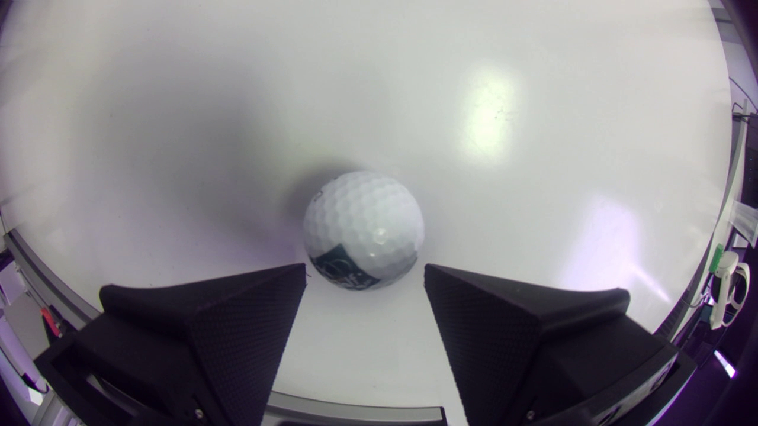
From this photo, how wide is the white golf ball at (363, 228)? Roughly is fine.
Around 5 cm
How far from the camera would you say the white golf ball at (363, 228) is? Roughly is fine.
Around 10 cm
